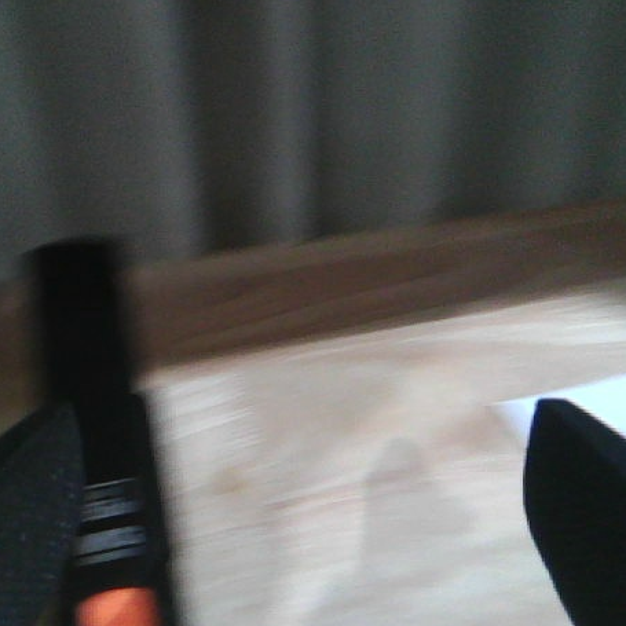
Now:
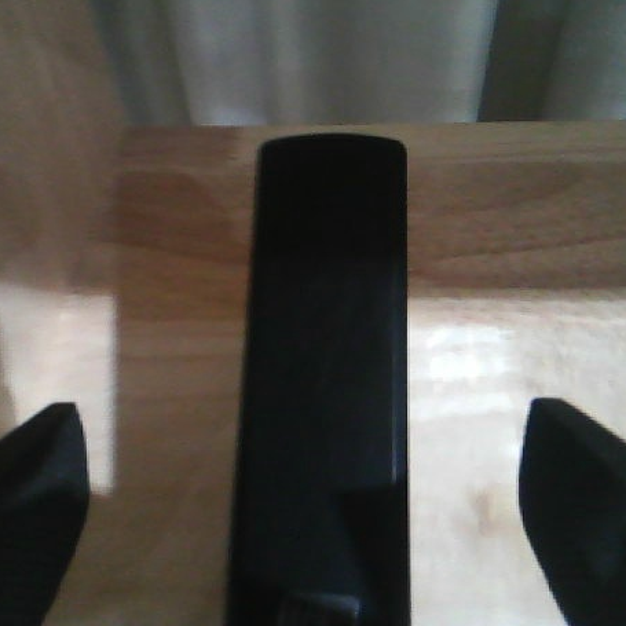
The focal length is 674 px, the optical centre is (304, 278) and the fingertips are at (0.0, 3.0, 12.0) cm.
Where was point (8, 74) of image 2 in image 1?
out of view
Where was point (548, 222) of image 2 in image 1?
[242, 310]
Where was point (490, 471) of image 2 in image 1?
[229, 458]
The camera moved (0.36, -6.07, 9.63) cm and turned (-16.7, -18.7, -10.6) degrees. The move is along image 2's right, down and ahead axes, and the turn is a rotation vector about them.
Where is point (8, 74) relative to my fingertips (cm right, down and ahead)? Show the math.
Match in image 1: out of view, so can't triangulate
Estimated depth ≈ 19.5 cm
Right of the camera = (x − centre x) × depth / focal length = (8 − 304) × 19.5 / 674 = -8.6 cm
Down from the camera = (y − centre y) × depth / focal length = (74 − 278) × 19.5 / 674 = -5.9 cm
Offset = (right, down, depth) − fingertips = (-8.6, -5.9, 19.5) − (0.0, 3.0, 12.0) = (-8.6, -8.9, 7.5) cm
Between the fingers? no
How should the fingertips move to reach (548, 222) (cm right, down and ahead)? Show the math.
Match in image 1: (242, 310)
Lens distortion: small
With the camera's turn undone = (242, 310) rotated by (16.7, 18.7, 10.6) degrees = (481, 116)
Parallax in y = 116 − 222 = -106 px
Pixels from centre = 116 − 278 = -162 px
Depth = (focal length × move down − pixels from centre × move ahead) / parallax = (674 × (-6.07) − (-162) × 9.63) / (-106) = (-4091.18 − (-1560.06)) / (-106) = -2531.12 / (-106) = 23.9 cm
Right of the camera = (x − centre x) × depth / focal length = (548 − 304) × 23.9 / 674 = 8.7 cm
Down from the camera = (y − centre y) × depth / focal length = (222 − 278) × 23.9 / 674 = -2.0 cm
Offset = (right, down, depth) − fingertips = (8.7, -2.0, 23.9) − (0.0, 3.0, 12.0) = (8.7, -5.0, 11.9) cm
Between the fingers? no
